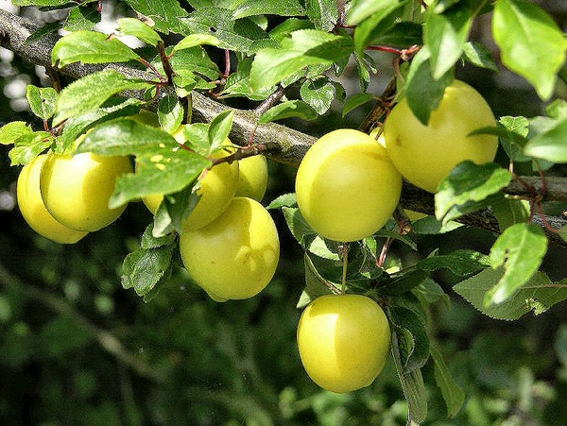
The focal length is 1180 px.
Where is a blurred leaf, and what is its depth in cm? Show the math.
Location: (93, 93)
Endpoints: (57, 108), (150, 83)
Apparent size = √((150 - 57)² + (108 - 83)²) = 96 px
Physical size ≈ 3.0 cm
Distance from the camera = focal length · physical size / apparent size = 1180 · 3.0 / 96 = 36.9 cm
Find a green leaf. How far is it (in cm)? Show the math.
Location: (298, 56)
Endpoints: (250, 73), (350, 38)
Apparent size = √((350 - 250)² + (73 - 38)²) = 106 px
Physical size ≈ 3.1 cm
Distance from the camera = focal length · physical size / apparent size = 1180 · 3.1 / 106 = 34.5 cm
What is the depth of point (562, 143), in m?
0.302
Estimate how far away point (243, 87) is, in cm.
43.6
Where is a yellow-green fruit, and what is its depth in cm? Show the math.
Location: (347, 186)
Endpoints: (346, 241), (348, 128)
Apparent size = √((348 - 346)² + (241 - 128)²) = 113 px
Physical size ≈ 3.5 cm
Distance from the camera = focal length · physical size / apparent size = 1180 · 3.5 / 113 = 36.5 cm
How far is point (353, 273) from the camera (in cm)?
45.6
